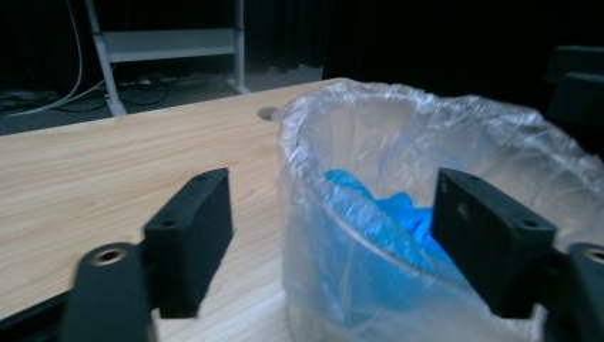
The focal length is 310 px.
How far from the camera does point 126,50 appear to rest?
156.7 cm

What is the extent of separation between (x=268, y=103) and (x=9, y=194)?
1.191 feet

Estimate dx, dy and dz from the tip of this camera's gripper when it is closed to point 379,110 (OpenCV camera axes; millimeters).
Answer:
(46, -51, 107)

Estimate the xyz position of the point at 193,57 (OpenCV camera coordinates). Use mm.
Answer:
(-729, -759, 2055)

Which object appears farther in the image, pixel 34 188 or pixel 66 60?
pixel 66 60

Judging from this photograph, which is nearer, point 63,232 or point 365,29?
point 63,232

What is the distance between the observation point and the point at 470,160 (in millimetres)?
208

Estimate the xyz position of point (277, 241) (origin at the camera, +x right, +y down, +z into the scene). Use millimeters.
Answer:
(-25, 70, 308)

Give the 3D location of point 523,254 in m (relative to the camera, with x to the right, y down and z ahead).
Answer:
(0.046, 0.017, 0.064)

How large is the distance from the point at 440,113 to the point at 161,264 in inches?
7.94

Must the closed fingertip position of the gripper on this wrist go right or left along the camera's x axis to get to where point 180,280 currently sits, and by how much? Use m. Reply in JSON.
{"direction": "left", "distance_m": 0.037}

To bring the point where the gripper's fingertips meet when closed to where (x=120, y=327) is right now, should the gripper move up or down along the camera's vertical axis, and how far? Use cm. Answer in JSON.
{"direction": "down", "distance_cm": 1.6}

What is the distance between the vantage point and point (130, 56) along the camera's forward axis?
1591 mm

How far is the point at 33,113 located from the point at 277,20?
1.52m

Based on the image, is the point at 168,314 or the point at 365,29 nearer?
the point at 168,314

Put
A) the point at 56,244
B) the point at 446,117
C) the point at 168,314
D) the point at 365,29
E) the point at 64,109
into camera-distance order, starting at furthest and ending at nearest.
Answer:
the point at 64,109 → the point at 365,29 → the point at 56,244 → the point at 446,117 → the point at 168,314

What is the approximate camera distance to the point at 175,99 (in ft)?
6.06

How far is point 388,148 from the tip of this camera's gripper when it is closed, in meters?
0.12

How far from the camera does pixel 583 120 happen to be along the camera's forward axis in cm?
16.2

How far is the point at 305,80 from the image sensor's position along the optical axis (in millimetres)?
2316

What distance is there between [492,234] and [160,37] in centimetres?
189.8

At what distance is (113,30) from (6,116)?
2.201 feet

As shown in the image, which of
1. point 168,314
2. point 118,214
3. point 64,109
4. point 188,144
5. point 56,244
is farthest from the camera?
point 64,109

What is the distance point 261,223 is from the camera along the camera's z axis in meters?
0.33

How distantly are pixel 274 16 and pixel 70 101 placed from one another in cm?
134.9

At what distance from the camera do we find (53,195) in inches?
12.49

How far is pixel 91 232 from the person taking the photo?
0.29 m
